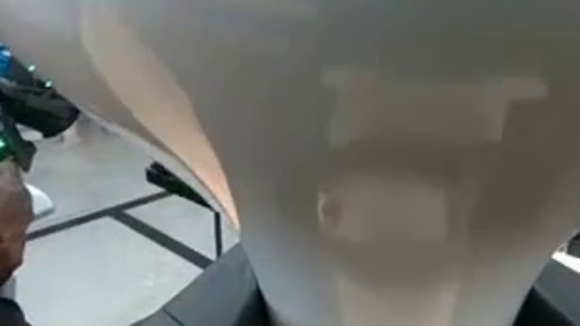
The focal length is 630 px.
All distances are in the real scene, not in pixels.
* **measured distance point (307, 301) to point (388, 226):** 17 mm
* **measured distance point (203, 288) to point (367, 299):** 22 mm
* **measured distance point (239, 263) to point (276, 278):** 17 mm
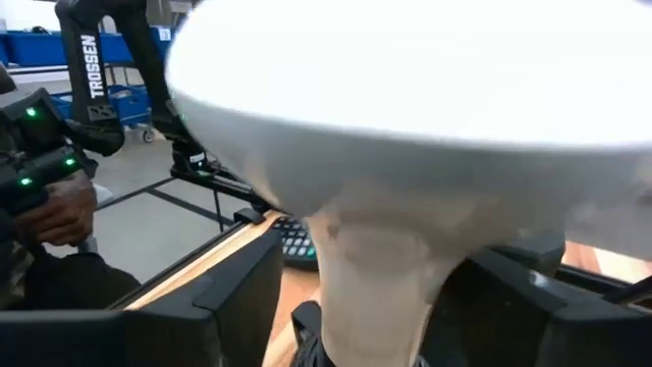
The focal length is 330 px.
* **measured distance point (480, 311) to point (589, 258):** 601 mm
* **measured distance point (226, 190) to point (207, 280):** 633 mm
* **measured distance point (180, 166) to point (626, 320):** 767 mm
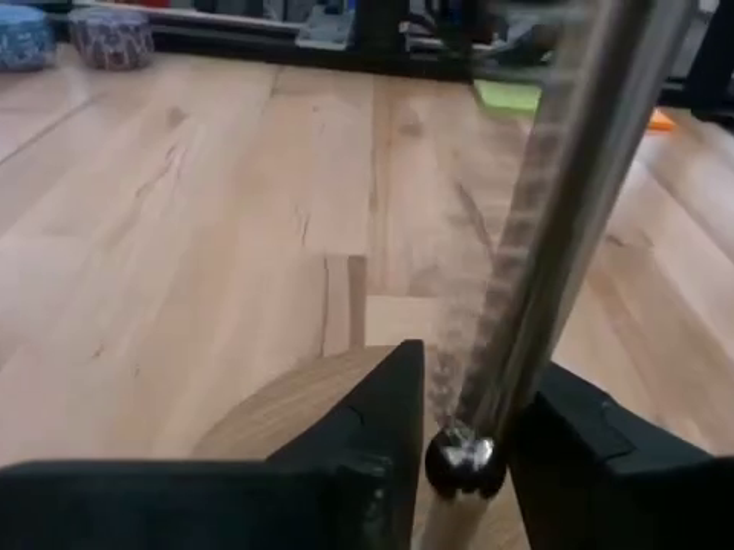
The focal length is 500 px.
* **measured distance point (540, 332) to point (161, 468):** 46 mm
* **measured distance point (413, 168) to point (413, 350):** 295 mm
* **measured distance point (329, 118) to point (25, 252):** 252 mm
